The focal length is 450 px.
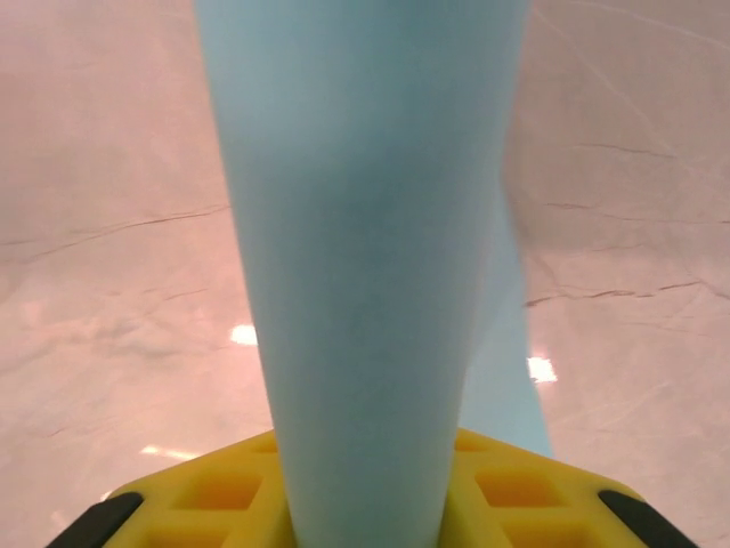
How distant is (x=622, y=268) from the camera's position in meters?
0.128

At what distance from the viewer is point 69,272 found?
0.172 m

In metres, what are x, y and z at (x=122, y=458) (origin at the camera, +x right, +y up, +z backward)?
(-0.107, -0.083, -0.201)

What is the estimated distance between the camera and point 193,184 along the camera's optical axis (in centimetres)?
14.9

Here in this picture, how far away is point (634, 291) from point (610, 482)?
0.082 metres

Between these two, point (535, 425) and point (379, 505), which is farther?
point (535, 425)

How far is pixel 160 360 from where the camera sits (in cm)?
17.7

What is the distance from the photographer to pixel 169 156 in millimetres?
147

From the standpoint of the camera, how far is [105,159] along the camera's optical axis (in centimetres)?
15.3

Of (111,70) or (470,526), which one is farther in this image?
(111,70)

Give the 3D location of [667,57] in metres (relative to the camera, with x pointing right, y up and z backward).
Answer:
(0.076, 0.054, -0.109)

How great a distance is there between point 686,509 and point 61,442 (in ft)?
0.835

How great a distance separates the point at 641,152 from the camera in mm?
117

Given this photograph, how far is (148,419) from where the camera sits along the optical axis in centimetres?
18.9

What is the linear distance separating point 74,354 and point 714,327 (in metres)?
0.230

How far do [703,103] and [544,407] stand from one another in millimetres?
97

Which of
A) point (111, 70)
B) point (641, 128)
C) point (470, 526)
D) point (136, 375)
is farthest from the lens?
point (136, 375)
